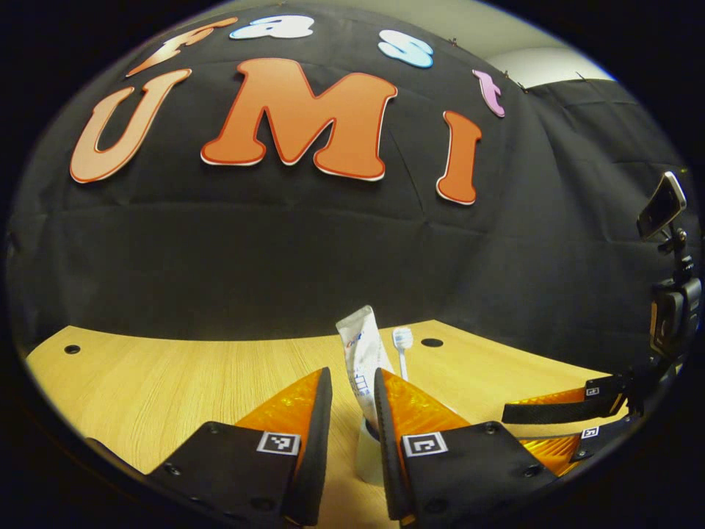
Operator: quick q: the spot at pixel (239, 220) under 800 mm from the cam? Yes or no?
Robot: Yes.
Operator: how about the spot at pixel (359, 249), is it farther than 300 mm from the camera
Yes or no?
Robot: Yes.
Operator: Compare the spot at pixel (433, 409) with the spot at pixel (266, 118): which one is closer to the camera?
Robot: The spot at pixel (433, 409).
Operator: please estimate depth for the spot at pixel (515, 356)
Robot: 392 mm.
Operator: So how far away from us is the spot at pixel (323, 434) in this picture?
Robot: 71 mm.
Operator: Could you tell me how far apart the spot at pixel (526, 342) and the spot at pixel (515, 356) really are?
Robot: 295 mm.
